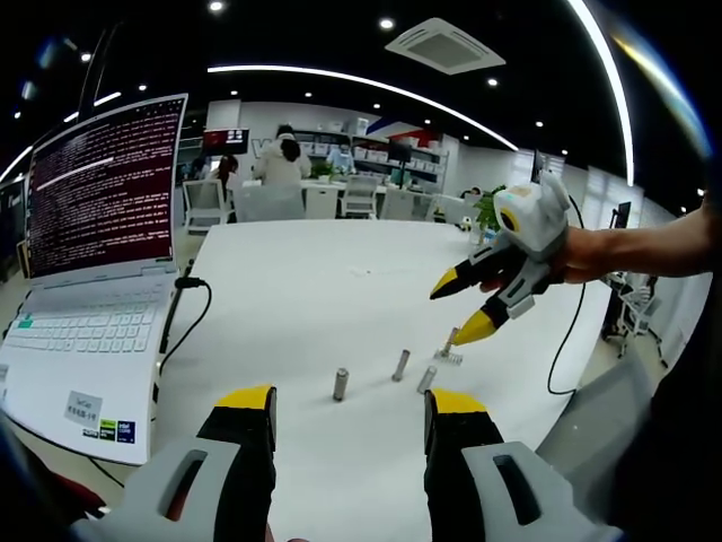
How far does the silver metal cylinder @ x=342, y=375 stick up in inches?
2 in
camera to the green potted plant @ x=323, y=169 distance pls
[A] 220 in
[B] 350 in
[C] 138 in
C
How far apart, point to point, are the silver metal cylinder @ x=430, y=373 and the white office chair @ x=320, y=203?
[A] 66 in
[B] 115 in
B
